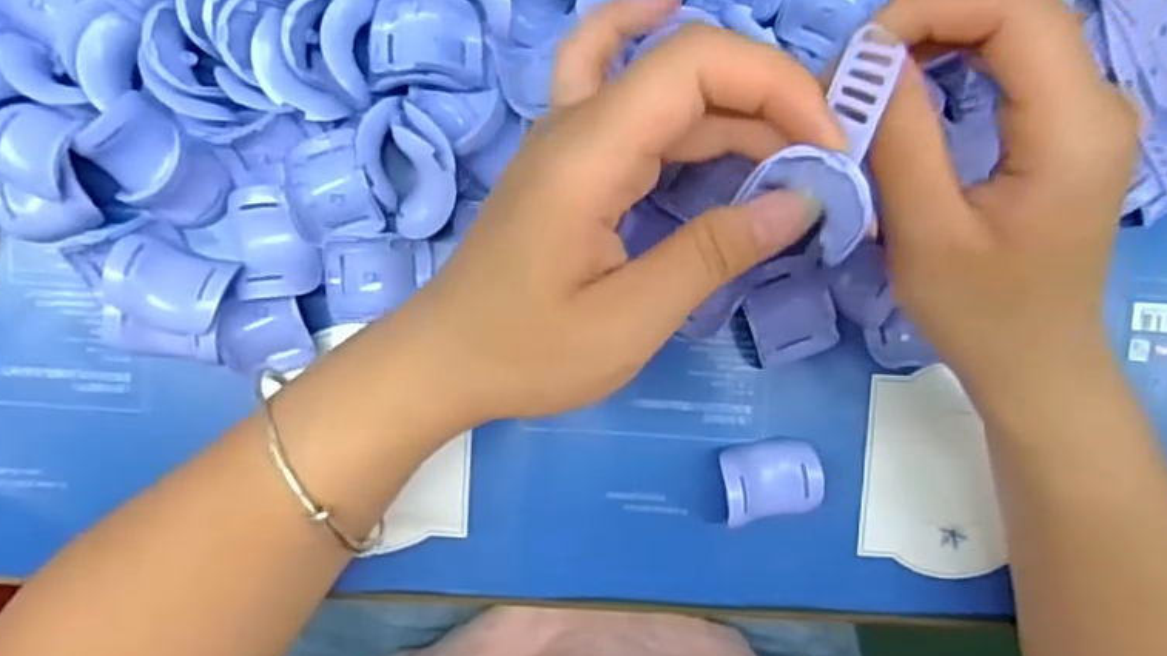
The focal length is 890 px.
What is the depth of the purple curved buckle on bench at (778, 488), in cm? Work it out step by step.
Opposite edges: (723, 489), (824, 471)
Physical size ≈ 3.8 cm
Apparent size = sqrt((824 - 723)^2 + (489 - 471)^2) = 103 px
Distance = focal length * physical size / apparent size = 890 * 3.8 / 103 = 32.8 cm
